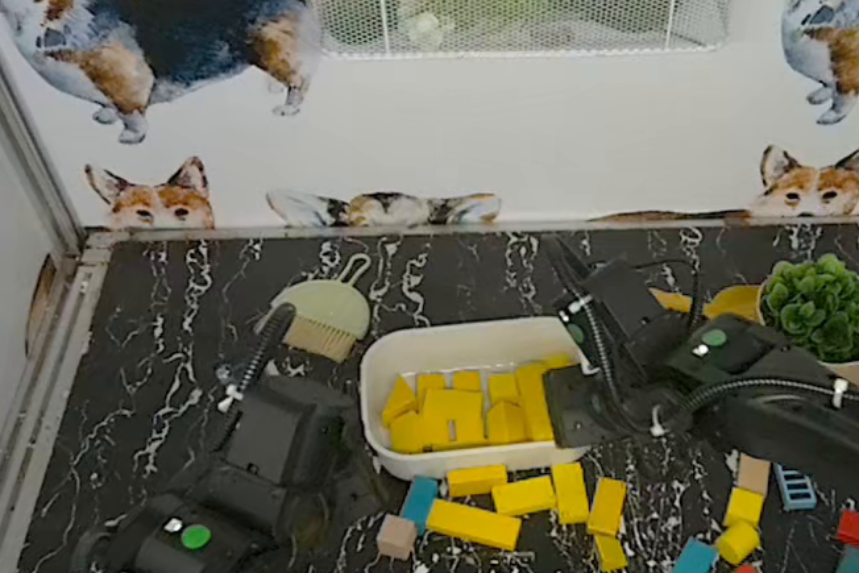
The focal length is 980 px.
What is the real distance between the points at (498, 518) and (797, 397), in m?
0.449
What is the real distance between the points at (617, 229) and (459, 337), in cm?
32.1
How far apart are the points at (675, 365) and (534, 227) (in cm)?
63.2
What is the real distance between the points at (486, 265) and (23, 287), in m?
0.563
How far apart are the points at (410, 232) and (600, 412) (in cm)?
56.4
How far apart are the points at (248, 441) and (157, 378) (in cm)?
56.9
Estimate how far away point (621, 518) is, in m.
0.983
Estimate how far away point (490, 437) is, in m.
1.022
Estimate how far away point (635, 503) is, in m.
0.998
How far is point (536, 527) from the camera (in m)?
0.981
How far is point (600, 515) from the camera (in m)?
0.971
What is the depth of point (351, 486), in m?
0.721
